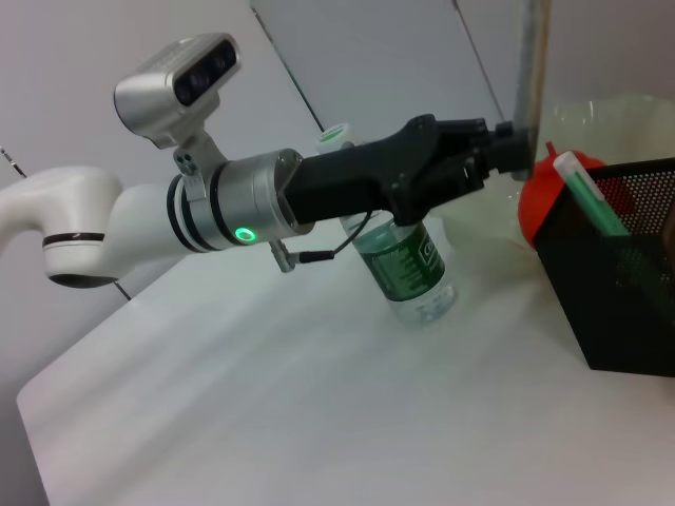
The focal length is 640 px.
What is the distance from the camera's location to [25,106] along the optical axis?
0.832m

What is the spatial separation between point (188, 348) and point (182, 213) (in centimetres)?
33.1

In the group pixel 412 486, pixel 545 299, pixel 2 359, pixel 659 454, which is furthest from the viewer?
pixel 2 359

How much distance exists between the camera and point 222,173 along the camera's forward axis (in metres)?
0.413

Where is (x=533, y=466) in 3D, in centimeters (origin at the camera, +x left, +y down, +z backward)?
(-11.2, 12.6, -38.3)

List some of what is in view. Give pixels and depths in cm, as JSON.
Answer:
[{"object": "bottle", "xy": [412, 270], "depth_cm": 51.7}, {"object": "green art knife", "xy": [591, 197], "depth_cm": 39.1}]

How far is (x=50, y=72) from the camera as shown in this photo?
83.8cm

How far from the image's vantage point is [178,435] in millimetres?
589

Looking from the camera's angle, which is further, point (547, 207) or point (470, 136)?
point (547, 207)

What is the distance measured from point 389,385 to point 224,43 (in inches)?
10.96

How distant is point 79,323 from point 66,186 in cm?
50.3

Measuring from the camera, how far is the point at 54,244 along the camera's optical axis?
451mm

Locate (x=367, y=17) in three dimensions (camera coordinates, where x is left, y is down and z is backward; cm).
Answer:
(-2.8, -28.4, -76.9)

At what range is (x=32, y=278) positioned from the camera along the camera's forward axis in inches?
34.13

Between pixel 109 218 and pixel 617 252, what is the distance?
0.334m

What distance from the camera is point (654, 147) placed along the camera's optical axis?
530 millimetres

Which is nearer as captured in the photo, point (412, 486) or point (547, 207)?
point (412, 486)

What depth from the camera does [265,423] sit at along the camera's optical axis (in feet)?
1.774
